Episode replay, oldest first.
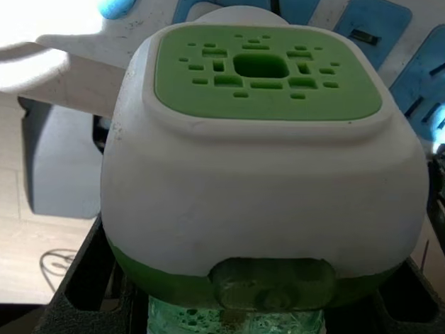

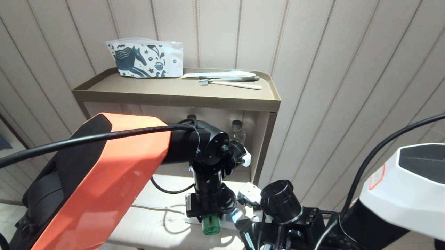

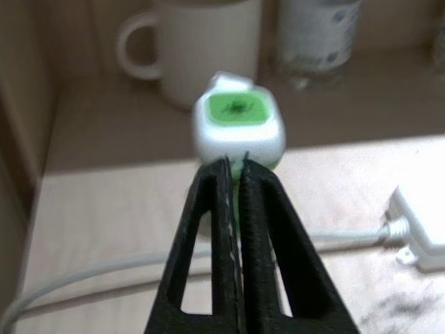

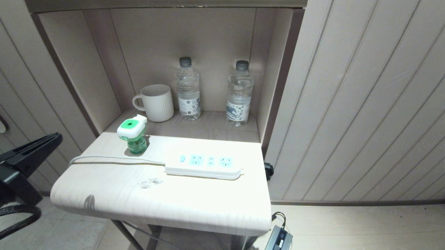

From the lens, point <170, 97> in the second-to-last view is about 432 mm away.
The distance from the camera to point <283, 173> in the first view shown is 69 mm.
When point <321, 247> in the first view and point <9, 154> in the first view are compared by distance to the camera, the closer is point <321, 247> in the first view.
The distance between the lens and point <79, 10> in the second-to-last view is 439 mm.
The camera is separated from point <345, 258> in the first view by 75 mm.
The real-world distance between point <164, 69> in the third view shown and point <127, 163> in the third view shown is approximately 97 mm.
